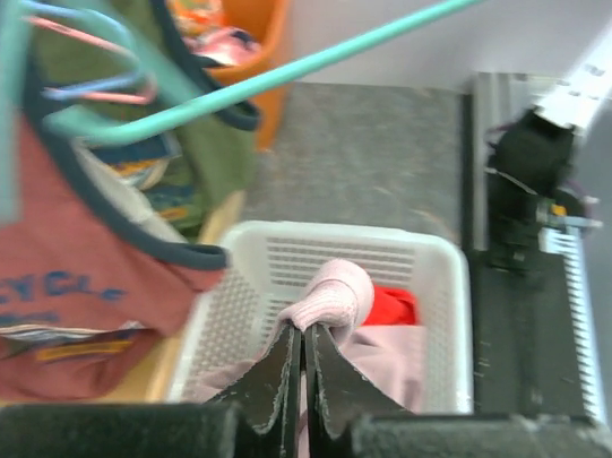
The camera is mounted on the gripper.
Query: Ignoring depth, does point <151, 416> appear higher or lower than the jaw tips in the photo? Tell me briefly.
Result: Point <151, 416> is lower in the photo.
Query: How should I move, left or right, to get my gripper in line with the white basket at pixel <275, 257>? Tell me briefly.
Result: Left, judging by the image.
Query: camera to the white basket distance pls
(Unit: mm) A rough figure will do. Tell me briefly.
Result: Roughly 524 millimetres.
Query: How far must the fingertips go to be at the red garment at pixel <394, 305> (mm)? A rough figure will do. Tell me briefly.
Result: 353 millimetres away.
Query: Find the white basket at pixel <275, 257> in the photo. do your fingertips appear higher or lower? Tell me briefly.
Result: The fingertips are lower in the photo.
